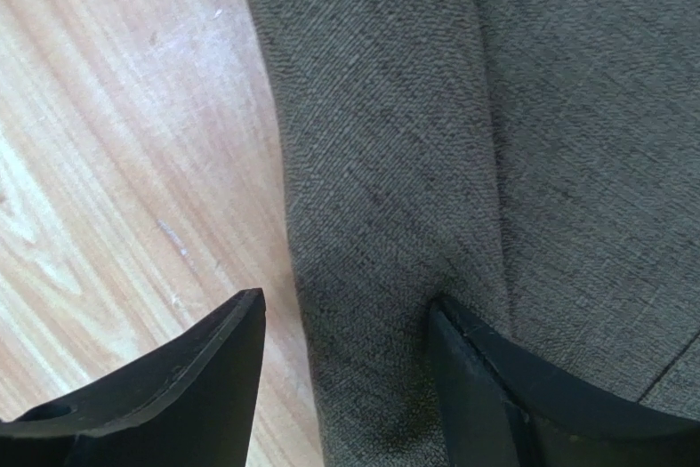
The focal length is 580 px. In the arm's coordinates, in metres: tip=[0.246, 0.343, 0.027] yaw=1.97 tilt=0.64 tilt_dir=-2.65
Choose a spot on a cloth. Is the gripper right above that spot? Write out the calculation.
Cloth: pixel (601, 105)
Going straight down, the gripper lands at: (349, 306)
Gap right in the picture ≈ 0.064 m
Gap up in the picture ≈ 0.050 m
Picture right, in the arm's axes = (cos(yaw), sin(yaw)) = (cos(1.97), sin(1.97)) = (-0.389, 0.921)
Picture up, in the arm's axes = (-sin(yaw), cos(yaw)) = (-0.921, -0.389)
Move = gap right * picture right + gap up * picture up = 0.064 * (-0.389, 0.921) + 0.050 * (-0.921, -0.389) = (-0.071, 0.039) m
Target = tip + move = (0.246, 0.343) + (-0.071, 0.039) = (0.175, 0.382) m
Distance to move = sqrt((-0.071)^2 + 0.039^2) = 0.081 m
Lined up (within 0.02 m)? 0.081 >= 0.02, so no
